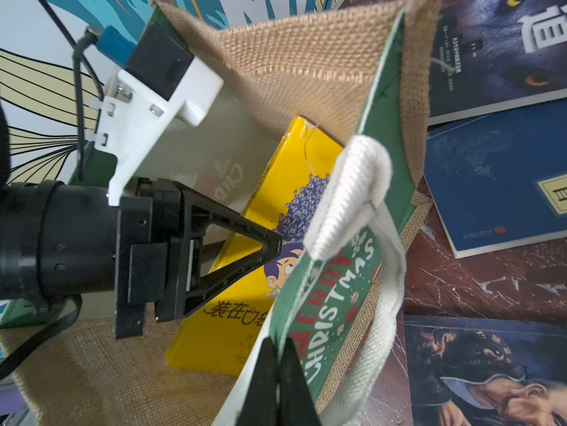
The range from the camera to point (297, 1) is 43.3 cm.
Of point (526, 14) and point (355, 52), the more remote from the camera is point (526, 14).
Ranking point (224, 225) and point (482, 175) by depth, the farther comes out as point (482, 175).
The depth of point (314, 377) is 18.5 cm.
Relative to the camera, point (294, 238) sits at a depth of 20.7 cm.
